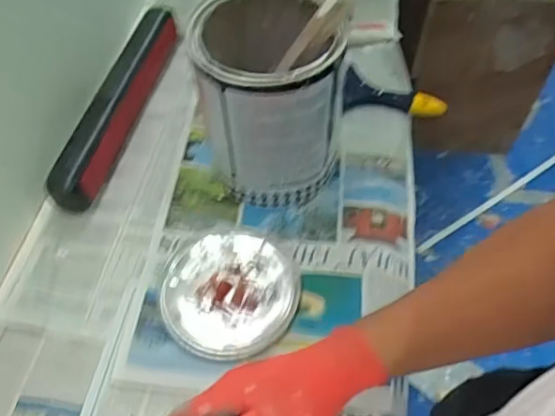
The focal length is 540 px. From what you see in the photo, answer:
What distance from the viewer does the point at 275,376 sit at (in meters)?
0.41

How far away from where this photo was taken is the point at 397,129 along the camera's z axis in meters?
0.74

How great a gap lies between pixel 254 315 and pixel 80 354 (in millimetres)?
184

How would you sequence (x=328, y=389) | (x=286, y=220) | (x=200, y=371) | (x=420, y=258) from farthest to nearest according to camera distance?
(x=420, y=258)
(x=286, y=220)
(x=200, y=371)
(x=328, y=389)

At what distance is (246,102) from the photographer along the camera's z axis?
0.51 meters

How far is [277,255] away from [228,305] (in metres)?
0.08

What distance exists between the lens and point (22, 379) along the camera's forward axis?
0.54 meters

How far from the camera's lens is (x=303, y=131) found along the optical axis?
55.8cm

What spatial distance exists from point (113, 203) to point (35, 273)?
12.1 centimetres

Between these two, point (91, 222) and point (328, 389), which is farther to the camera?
point (91, 222)

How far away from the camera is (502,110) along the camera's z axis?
169.0cm

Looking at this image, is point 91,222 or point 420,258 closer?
point 91,222

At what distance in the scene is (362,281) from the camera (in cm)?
60.4

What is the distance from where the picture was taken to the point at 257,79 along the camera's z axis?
1.640 feet

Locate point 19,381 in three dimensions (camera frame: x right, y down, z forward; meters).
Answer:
(-0.260, 0.175, 0.540)

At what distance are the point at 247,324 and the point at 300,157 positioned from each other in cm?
19.0

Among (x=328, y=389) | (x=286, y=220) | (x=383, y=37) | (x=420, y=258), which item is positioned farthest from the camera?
(x=420, y=258)

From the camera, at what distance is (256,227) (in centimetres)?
64.0

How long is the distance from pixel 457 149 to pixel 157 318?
150.6 centimetres

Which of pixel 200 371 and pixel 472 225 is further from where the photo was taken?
pixel 472 225

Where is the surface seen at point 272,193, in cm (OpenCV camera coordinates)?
(-0.6, -1.7, 64.2)

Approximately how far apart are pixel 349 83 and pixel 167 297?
388 millimetres

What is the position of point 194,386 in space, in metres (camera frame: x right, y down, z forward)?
(-0.083, 0.179, 0.539)
